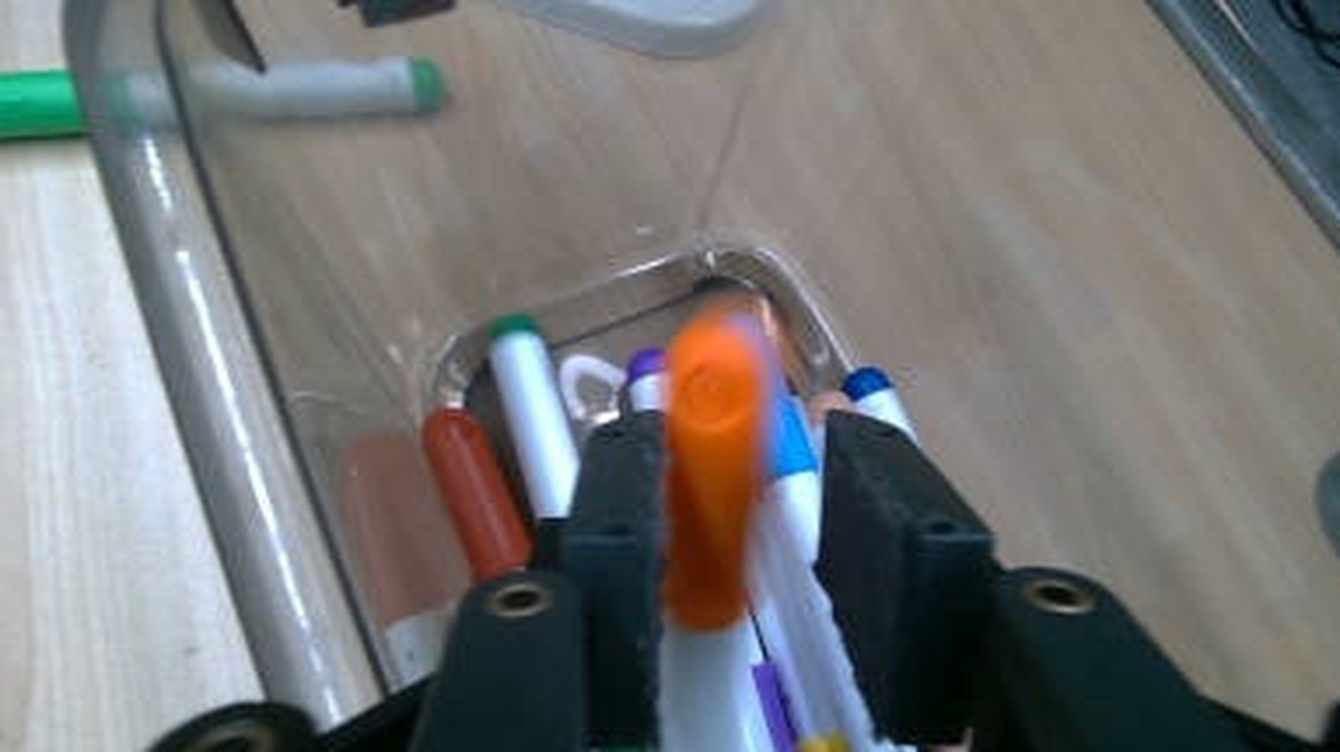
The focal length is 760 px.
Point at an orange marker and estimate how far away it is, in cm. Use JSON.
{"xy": [460, 452], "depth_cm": 19.3}
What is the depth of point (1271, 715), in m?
0.23
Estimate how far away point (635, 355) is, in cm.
21.5
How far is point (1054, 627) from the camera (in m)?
0.06
